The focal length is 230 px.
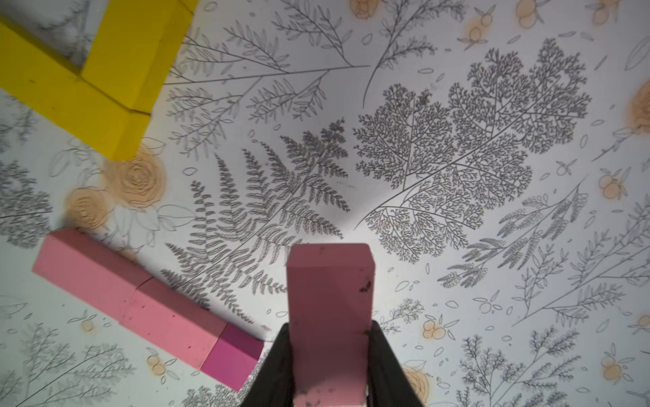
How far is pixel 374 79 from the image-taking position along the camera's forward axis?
139mm

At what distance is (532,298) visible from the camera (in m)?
0.162

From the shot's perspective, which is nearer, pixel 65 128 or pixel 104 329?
pixel 65 128

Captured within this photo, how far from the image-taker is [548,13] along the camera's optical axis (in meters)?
0.132

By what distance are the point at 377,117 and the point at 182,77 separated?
12.2cm

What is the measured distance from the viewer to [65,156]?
0.482 feet

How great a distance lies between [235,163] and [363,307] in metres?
0.116

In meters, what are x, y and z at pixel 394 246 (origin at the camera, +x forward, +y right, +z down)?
(0.156, 0.045, 0.027)

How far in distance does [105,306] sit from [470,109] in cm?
26.1

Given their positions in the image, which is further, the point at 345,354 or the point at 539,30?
the point at 539,30

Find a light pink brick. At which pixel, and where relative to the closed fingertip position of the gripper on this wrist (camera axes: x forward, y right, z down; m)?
(329, 282), offset (-0.022, 0.000, -0.028)

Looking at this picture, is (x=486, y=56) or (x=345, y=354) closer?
(x=345, y=354)

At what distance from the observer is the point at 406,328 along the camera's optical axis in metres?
0.167

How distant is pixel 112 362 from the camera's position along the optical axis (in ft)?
0.566

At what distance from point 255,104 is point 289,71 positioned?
28 mm

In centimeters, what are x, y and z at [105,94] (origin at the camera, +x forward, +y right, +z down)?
(12.6, -12.4, -5.7)

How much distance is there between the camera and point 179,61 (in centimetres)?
13.7

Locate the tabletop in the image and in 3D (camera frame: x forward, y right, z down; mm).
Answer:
(492,264), at (158, 114, 38)

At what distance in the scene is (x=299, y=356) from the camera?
79 millimetres

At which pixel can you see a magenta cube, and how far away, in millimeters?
[232, 356], 153 millimeters
